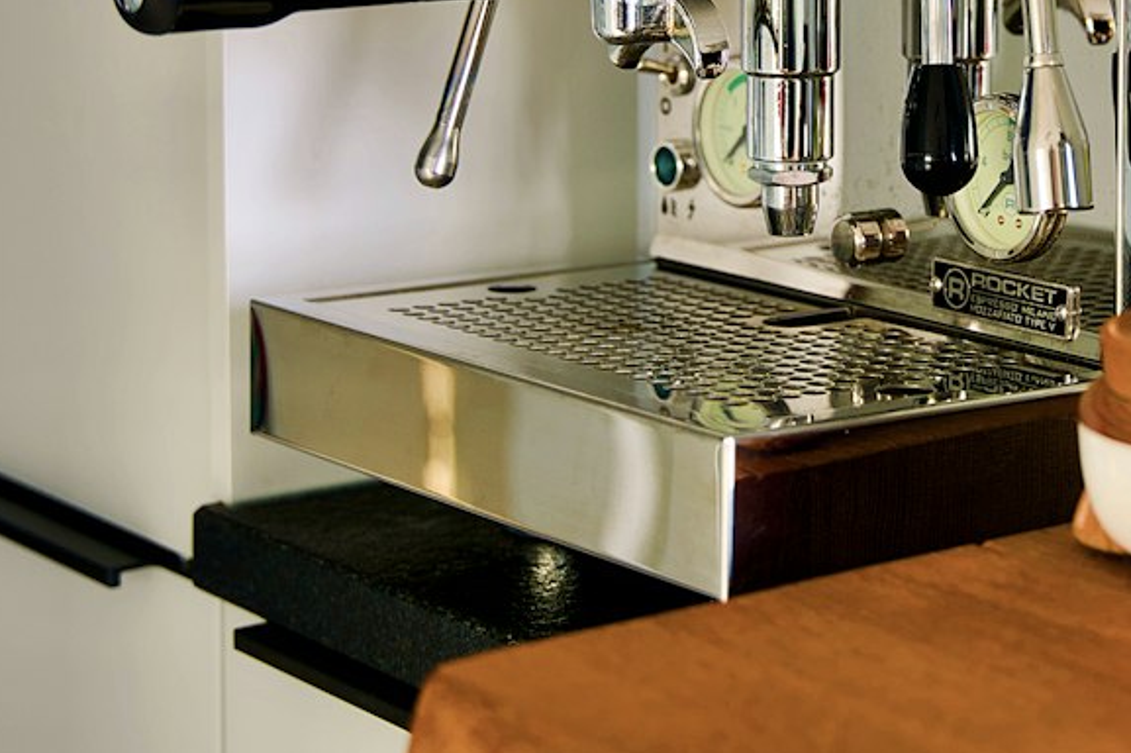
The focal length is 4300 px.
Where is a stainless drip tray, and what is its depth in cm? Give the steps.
Location: (622, 399)
Opposite edges: (257, 387), (1081, 381)
Apparent size = √((1081 − 257)² + (387 − 381)²) = 824 px
True size ≈ 25.2 cm
Depth = focal length × true size ÷ apparent size = 4300 × 25.2 ÷ 824 = 131.5 cm
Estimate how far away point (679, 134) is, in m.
1.478
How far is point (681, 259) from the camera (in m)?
1.511
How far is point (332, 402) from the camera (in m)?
1.378
